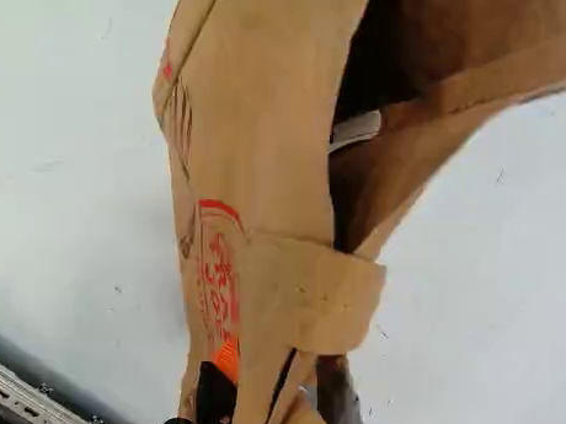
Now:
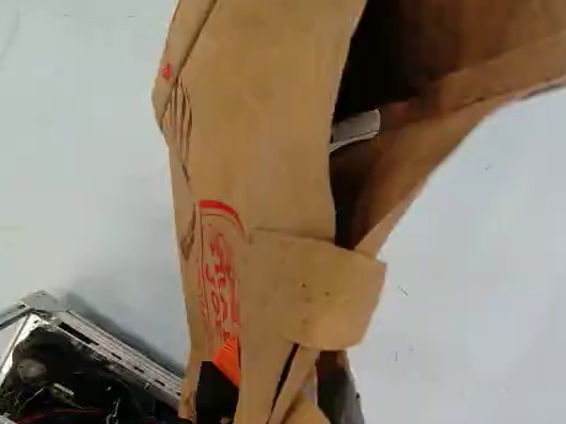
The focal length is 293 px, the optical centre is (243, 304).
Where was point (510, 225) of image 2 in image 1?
[522, 256]
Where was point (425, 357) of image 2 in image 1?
[405, 412]
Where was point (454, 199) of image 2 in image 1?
[452, 218]
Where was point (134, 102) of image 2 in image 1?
[29, 63]
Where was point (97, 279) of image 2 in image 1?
out of view
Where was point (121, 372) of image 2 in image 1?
[4, 416]
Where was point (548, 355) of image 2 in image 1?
[556, 418]
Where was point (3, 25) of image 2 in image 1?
out of view
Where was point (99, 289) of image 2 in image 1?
out of view
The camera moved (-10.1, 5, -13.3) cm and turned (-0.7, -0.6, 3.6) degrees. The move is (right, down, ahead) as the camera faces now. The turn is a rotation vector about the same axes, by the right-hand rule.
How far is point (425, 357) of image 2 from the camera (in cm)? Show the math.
Match in image 1: (405, 412)
Lens distortion: small
Corrected for the turn = (405, 412) rotated by (0.7, 0.6, -3.6) degrees = (415, 398)
Shift in y = 398 - 357 = 41 px
Pixels from centre = 398 - 304 = 94 px
Depth = (focal length × move down - pixels from centre × move ahead) / shift = (293 × 5 - 94 × (-13.3)) / 41 = (1465 - (-1250.2)) / 41 = 2715.2 / 41 = 66.2 cm
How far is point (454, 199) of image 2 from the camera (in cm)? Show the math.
Match in image 1: (452, 218)
Lens distortion: small
Corrected for the turn = (452, 218) rotated by (0.7, 0.6, -3.6) degrees = (451, 200)
Shift in x = 451 - 454 = -3 px, too small to triangulate
Depth ≈ 53.1 cm
